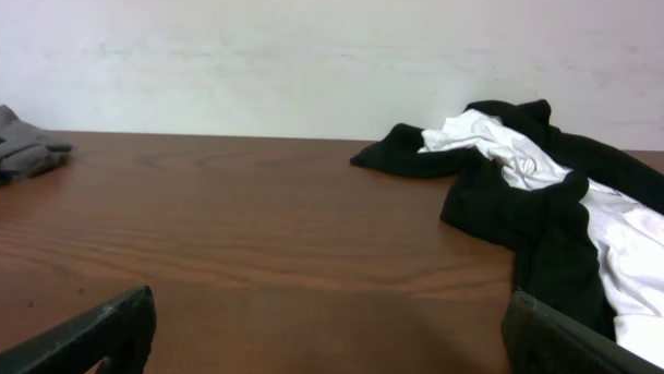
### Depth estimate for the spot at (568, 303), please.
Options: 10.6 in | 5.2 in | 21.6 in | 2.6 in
10.6 in

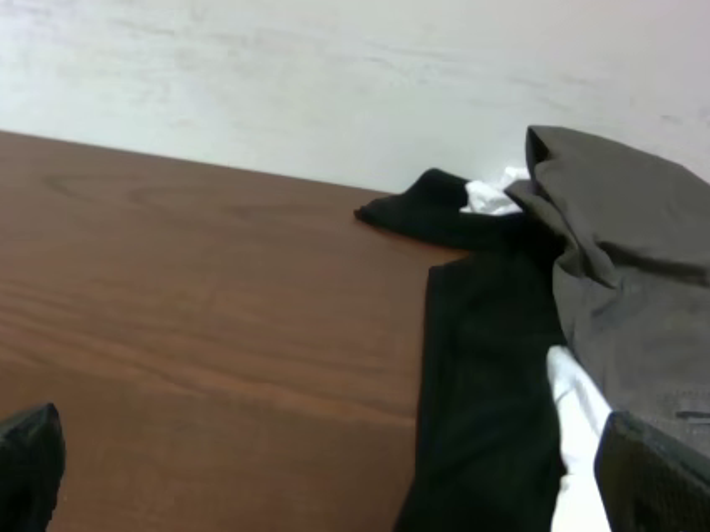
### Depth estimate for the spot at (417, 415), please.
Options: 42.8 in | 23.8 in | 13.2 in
13.2 in

